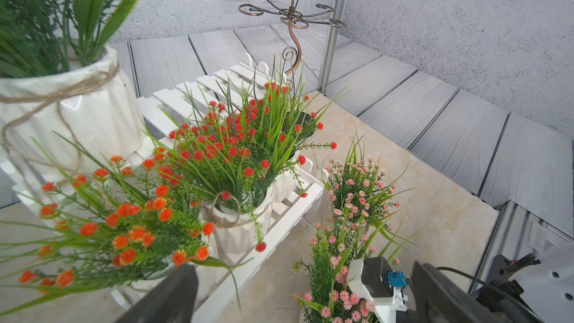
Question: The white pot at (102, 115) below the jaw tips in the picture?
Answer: No.

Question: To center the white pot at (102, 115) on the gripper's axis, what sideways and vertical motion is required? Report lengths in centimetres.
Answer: You'd move 15.7 centimetres left and 2.4 centimetres up.

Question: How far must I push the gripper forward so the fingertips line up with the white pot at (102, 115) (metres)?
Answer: 0.107 metres more.

